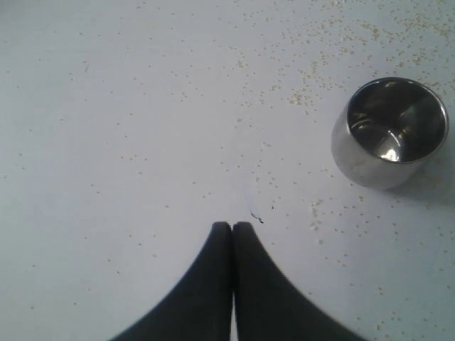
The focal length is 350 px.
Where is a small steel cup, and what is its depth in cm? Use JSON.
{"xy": [392, 126], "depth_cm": 30.1}
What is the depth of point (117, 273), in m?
0.307
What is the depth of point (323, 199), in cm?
30.9
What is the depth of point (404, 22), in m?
0.360
